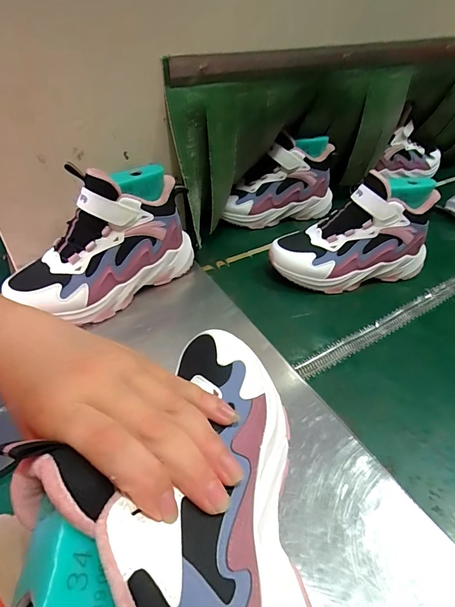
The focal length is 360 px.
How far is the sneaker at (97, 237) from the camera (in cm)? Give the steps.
Edges: (14, 273), (187, 272)
Real size across the view ≈ 20.8 cm
Apparent size = sqrt((187 - 14)^2 + (273 - 272)^2) = 173 px
Distance from the camera = focal length * real size / apparent size = 360 * 20.8 / 173 = 43.3 cm
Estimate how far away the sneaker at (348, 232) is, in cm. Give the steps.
Edges: (302, 286), (437, 189)
Real size across the view ≈ 23.5 cm
Apparent size = sqrt((437 - 302)^2 + (286 - 189)^2) = 166 px
Distance from the camera = focal length * real size / apparent size = 360 * 23.5 / 166 = 51.0 cm
